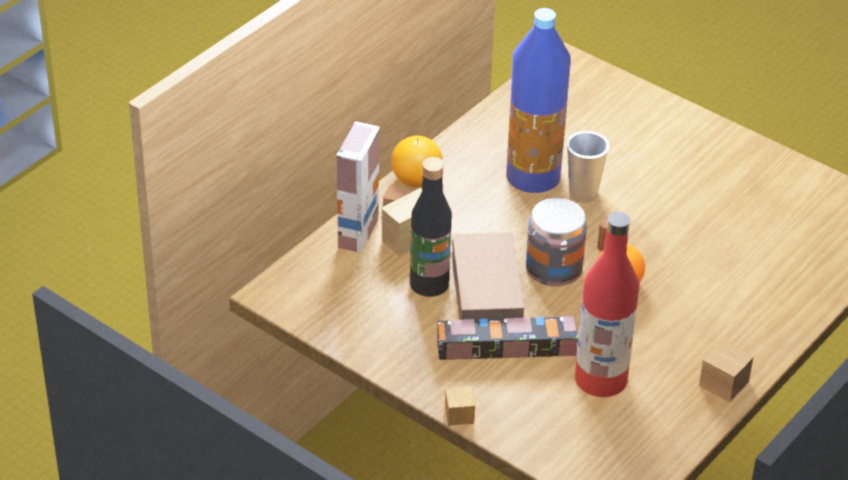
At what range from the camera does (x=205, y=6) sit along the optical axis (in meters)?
4.71

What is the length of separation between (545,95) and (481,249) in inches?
10.09

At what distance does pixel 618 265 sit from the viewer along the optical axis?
9.031 ft

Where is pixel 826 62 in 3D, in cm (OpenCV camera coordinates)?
(90.3, -39.8, 460.5)

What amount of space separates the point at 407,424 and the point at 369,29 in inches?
32.09

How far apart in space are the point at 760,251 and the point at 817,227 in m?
0.11

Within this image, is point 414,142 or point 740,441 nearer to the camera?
point 414,142

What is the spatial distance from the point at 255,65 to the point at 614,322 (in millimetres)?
699

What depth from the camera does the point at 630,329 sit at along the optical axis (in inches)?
111.12

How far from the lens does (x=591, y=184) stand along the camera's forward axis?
3.18 m

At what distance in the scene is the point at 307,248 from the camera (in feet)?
10.21

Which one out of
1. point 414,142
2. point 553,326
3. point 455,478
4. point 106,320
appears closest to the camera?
point 553,326

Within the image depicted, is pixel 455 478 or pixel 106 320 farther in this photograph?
pixel 106 320

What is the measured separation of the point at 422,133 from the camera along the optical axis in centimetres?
359.0

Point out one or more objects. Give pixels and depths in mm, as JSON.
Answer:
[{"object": "box", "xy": [506, 338], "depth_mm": 2924}]

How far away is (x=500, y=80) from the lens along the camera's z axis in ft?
14.86

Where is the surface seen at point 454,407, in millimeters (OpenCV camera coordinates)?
(42, 230, 2822)

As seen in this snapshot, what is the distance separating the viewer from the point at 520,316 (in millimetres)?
2964
